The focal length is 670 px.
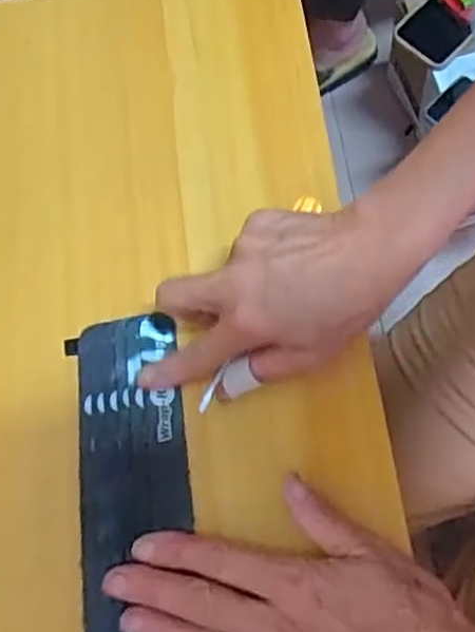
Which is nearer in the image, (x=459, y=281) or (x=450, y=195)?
(x=450, y=195)

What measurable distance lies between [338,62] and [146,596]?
77.0cm

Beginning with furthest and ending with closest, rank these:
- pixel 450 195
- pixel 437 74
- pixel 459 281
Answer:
pixel 437 74 → pixel 459 281 → pixel 450 195

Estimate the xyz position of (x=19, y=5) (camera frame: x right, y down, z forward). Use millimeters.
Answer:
(-147, -213, 451)

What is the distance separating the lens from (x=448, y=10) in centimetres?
75.5

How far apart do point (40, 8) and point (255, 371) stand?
0.954 feet

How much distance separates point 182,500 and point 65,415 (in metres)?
0.078

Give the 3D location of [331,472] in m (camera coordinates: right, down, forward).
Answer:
(0.052, 0.079, 0.363)

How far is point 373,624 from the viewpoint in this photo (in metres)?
0.308

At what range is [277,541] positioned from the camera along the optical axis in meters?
0.359

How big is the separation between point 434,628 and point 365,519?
0.065 meters

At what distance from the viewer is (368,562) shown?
32.3 centimetres

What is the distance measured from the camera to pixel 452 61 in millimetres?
750

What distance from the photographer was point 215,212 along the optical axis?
15.88 inches

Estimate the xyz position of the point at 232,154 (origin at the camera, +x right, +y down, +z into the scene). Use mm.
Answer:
(-2, -103, 413)

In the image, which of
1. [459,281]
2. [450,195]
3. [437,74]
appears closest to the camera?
[450,195]

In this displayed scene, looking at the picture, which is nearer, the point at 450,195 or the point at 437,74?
the point at 450,195

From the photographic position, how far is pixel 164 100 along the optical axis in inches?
16.56

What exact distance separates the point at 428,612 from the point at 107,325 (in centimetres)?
21.6

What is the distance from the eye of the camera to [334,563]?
32.6 centimetres

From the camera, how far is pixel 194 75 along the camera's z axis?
425mm

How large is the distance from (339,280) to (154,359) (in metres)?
0.113
